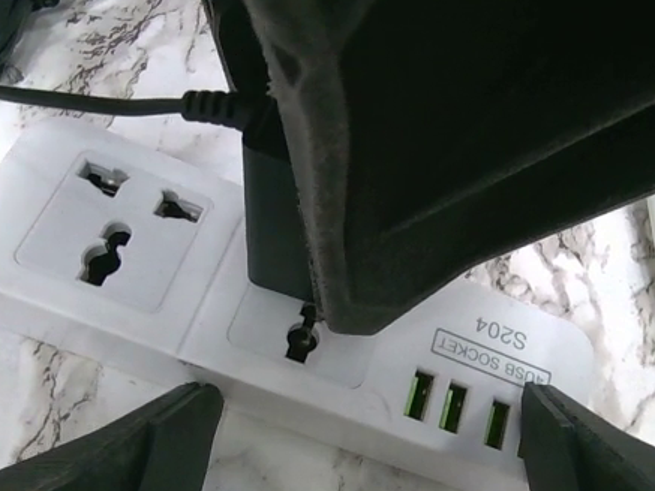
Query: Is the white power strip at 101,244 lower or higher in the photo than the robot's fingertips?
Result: higher
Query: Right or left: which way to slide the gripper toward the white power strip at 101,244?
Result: left
